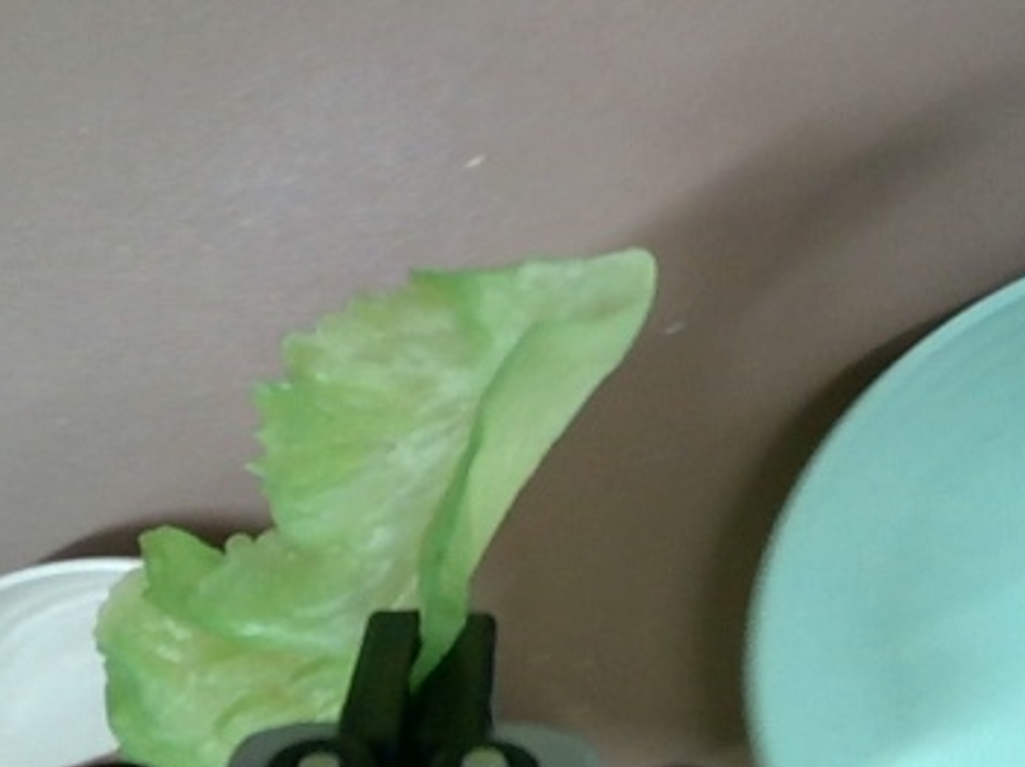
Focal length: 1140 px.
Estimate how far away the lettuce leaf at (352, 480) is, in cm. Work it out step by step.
Actual size ≈ 4.0 cm
Opposite edges: (257, 410), (474, 571)
Size in pixels = √((474 − 257)² + (571 − 410)²) = 270 px
Depth = focal length × actual size / size in pixels = 1140 × 4.0 / 270 = 16.9 cm
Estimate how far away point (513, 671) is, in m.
0.292
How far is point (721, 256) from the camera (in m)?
0.264
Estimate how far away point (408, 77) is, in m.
0.273
